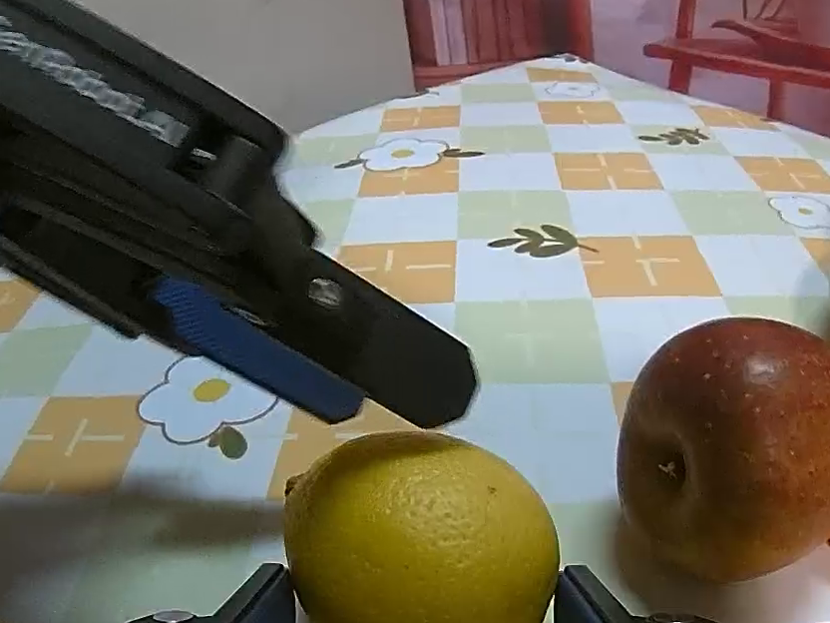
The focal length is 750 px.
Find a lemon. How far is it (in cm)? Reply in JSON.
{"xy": [422, 548], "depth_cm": 13.0}
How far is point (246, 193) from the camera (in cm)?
10.1
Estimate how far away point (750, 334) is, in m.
0.160
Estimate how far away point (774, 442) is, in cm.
14.5
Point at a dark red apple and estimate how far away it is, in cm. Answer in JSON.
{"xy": [744, 430], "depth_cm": 14.8}
